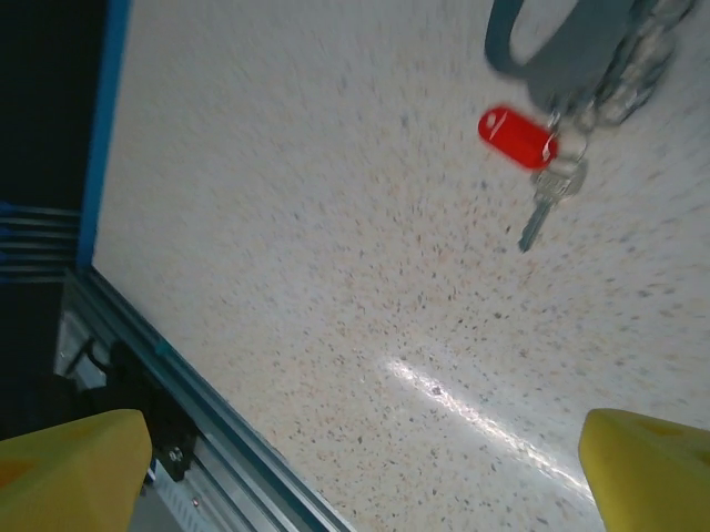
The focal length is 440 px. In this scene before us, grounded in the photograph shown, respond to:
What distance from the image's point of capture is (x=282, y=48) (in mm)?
356

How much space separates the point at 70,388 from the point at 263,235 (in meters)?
0.252

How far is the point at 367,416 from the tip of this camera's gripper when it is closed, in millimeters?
221

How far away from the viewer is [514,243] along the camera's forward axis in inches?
9.35

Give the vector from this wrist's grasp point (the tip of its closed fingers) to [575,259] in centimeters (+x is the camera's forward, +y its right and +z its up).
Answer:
(12.5, 10.9, 4.0)

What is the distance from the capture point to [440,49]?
26.4 cm

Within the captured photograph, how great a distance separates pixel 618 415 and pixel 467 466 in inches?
7.61

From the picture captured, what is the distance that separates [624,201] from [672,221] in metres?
0.022

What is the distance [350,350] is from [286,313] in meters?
0.071

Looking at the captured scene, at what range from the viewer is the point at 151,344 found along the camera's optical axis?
510 mm

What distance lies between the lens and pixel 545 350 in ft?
0.746

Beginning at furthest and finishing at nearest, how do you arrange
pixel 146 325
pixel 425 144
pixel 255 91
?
1. pixel 146 325
2. pixel 255 91
3. pixel 425 144

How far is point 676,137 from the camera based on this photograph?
19.1cm

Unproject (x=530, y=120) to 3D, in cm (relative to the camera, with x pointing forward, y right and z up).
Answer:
(22.9, 9.3, 8.0)

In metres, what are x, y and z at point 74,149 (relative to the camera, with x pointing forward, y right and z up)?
(0.630, -0.413, 0.178)

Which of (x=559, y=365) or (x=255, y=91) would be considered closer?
(x=559, y=365)

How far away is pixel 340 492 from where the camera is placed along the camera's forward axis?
320 millimetres

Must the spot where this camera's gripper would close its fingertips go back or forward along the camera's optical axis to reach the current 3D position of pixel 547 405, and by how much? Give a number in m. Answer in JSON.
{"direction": "forward", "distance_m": 0.134}

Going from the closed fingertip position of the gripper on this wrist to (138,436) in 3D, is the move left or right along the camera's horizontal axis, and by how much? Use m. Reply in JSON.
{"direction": "left", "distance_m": 0.048}

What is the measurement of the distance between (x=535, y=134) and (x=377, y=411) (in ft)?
0.652

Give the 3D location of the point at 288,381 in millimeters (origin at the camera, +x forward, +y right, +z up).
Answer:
(354, -55, -91)

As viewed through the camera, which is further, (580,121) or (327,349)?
(327,349)

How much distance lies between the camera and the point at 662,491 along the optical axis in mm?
70

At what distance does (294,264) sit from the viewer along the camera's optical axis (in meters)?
0.349

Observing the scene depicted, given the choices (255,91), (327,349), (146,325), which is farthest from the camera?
(146,325)

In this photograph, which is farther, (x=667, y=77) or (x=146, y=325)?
(x=146, y=325)

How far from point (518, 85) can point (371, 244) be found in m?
0.131
